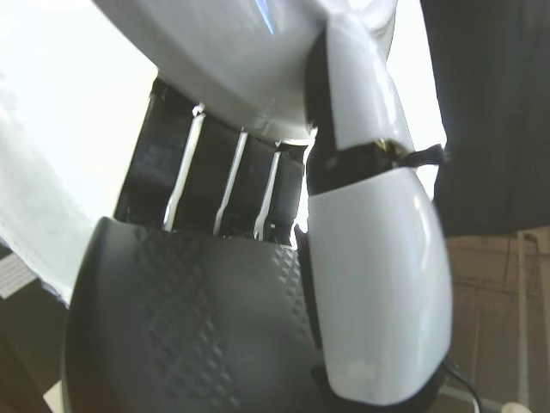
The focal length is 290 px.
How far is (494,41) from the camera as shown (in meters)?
0.717

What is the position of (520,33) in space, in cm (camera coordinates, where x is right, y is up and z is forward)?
(61.1, 49.9, 70.1)

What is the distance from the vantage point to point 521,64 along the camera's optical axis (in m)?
0.741

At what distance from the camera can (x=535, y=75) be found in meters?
0.747

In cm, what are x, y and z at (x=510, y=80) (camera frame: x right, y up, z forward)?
(62.9, 40.6, 76.4)

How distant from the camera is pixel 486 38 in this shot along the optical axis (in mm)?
714

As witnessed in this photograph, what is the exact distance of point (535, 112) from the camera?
2.603 feet

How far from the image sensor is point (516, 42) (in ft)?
2.340

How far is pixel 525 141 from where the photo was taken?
33.23 inches

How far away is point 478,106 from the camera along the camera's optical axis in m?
0.813

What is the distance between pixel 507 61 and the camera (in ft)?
2.428
